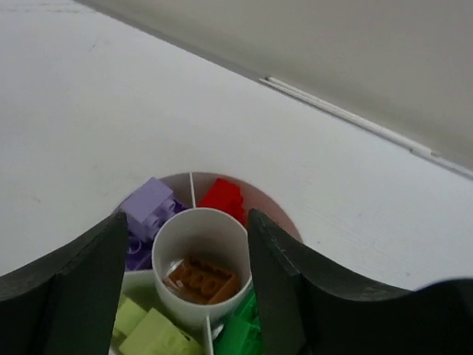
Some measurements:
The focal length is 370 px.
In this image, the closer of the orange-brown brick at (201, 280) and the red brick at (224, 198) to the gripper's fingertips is the orange-brown brick.
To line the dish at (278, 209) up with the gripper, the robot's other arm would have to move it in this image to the left.
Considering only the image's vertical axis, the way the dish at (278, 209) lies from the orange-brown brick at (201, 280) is up.
